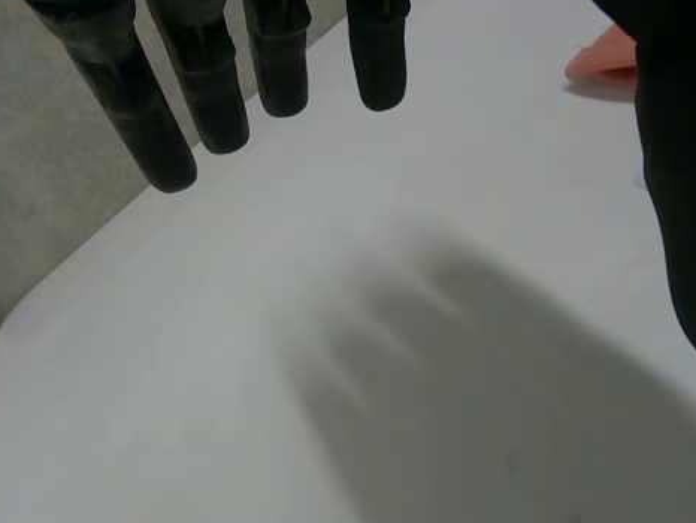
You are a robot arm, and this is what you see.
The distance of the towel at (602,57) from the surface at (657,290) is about 13.6 centimetres.
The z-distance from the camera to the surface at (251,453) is 22.6 centimetres.
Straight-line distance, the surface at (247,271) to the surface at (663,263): 22.8 centimetres.
